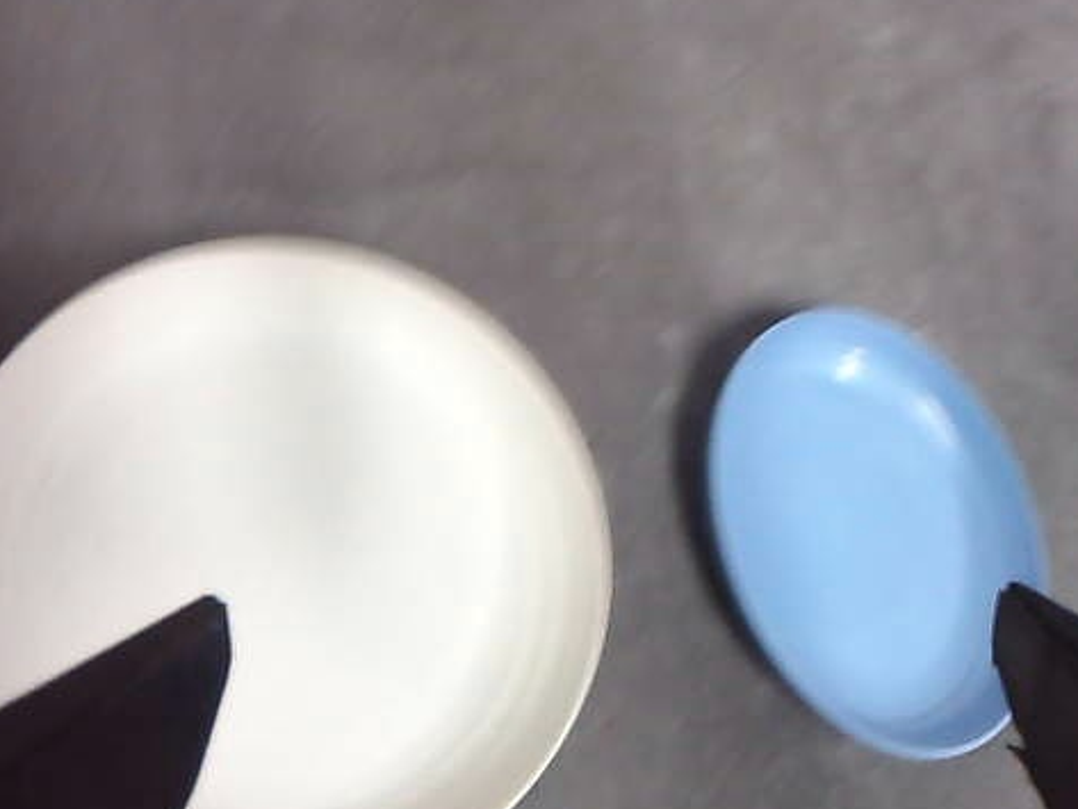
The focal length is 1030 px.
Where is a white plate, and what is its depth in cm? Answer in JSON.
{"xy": [270, 561], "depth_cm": 33.2}
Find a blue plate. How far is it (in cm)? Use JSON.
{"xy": [874, 527], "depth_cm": 47.7}
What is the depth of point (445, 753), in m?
0.337
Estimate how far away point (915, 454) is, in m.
0.512
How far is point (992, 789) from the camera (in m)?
0.470
